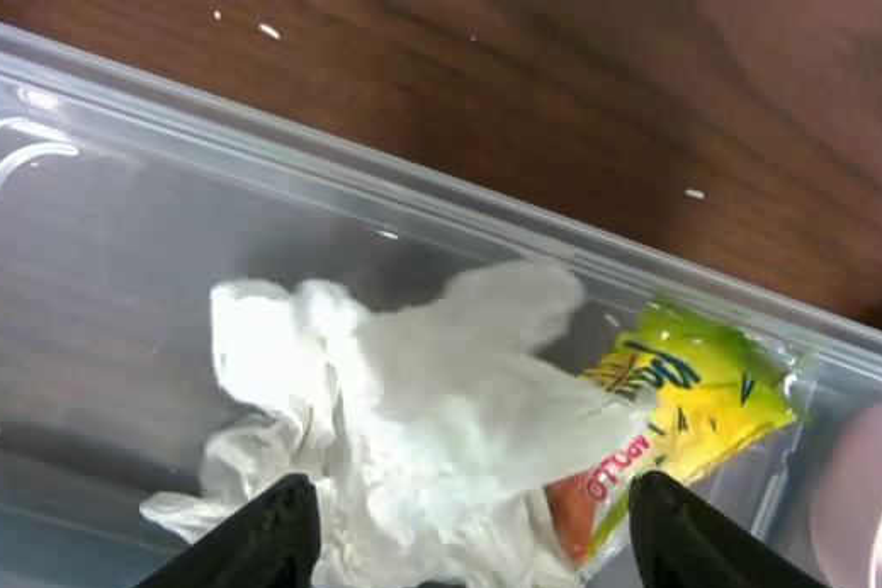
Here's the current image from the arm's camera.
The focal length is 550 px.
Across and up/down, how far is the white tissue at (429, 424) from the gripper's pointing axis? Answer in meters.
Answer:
left 0.010 / down 0.021
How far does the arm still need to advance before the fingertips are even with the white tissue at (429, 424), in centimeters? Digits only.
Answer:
4.9
